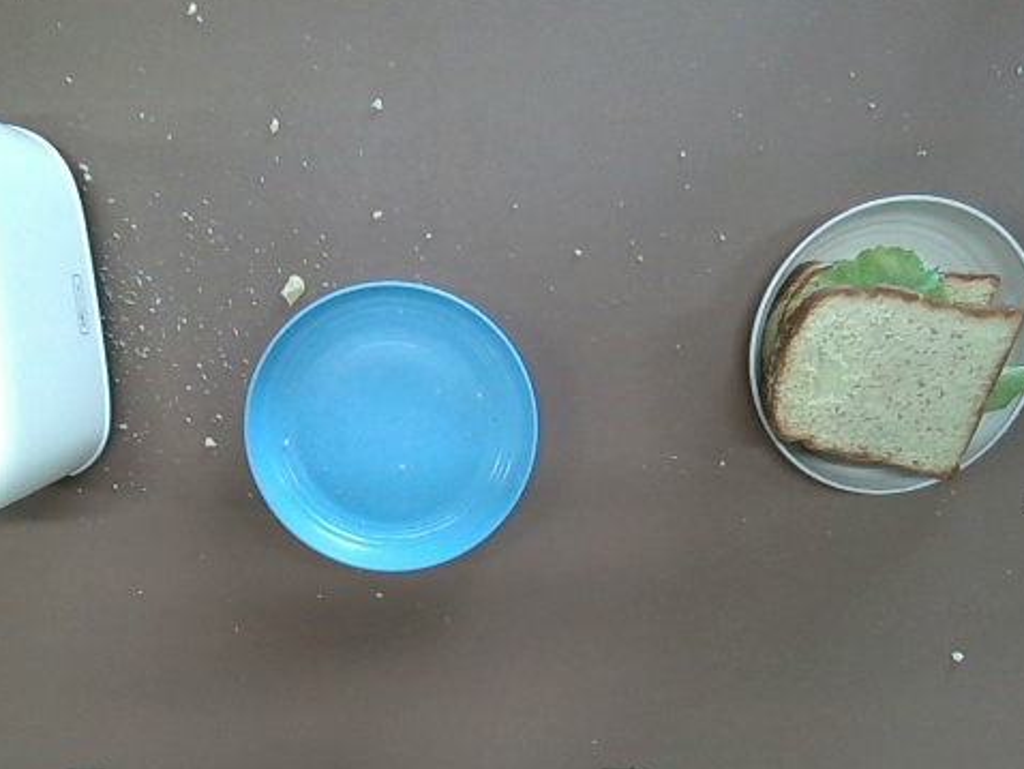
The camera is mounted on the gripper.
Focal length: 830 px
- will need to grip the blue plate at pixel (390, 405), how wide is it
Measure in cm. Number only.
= 19.6
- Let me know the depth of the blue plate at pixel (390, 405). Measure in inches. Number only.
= 22.6
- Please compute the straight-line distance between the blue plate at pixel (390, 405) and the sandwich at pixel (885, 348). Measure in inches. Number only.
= 12.5
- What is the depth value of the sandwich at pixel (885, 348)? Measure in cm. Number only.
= 51.2
